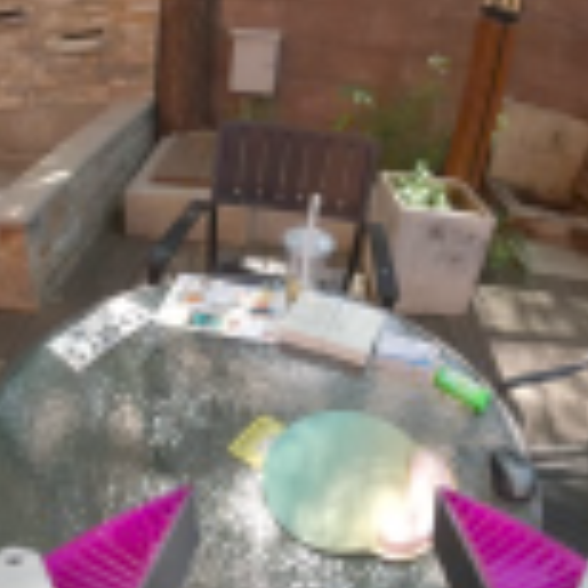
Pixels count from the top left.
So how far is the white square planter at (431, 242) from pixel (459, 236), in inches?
4.9 in
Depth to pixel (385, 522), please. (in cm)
54.9 cm
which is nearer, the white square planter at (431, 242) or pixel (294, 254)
pixel (294, 254)
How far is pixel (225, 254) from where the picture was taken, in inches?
99.9 in
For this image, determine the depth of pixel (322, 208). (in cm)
153.2 cm
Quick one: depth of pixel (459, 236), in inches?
78.1 in
